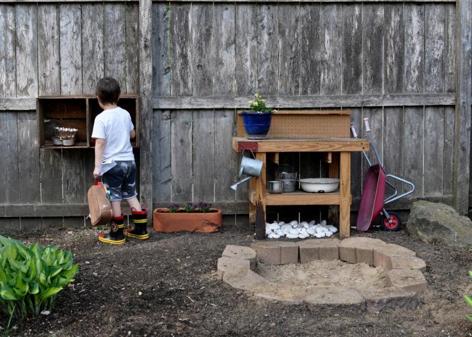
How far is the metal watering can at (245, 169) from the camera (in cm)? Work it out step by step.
Endpoints: (247, 156), (234, 190)
Real size ≈ 32.4 cm
Size in the image = √((247 − 234)² + (190 − 156)²) = 36 px
Focal length ≈ 650 px
Depth = focal length × real size ÷ size in the image = 650 × 32.4 ÷ 36 = 585.0 cm
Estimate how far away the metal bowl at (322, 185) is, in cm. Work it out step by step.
Endpoints: (300, 185), (339, 184)
Real size ≈ 36.7 cm
Size in the image = √((339 − 300)² + (185 − 184)²) = 39 px
Depth = focal length × real size ÷ size in the image = 650 × 36.7 ÷ 39 = 611.7 cm
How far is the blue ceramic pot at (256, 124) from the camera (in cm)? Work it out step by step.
Endpoints: (241, 113), (272, 113)
Real size ≈ 29.0 cm
Size in the image = 272 − 241 = 31 px
Depth = focal length × real size ÷ size in the image = 650 × 29.0 ÷ 31 = 608.1 cm
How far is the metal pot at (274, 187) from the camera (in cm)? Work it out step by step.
Endpoints: (266, 187), (283, 187)
Real size ≈ 15.6 cm
Size in the image = 283 − 266 = 17 px
Depth = focal length × real size ÷ size in the image = 650 × 15.6 ÷ 17 = 596.5 cm
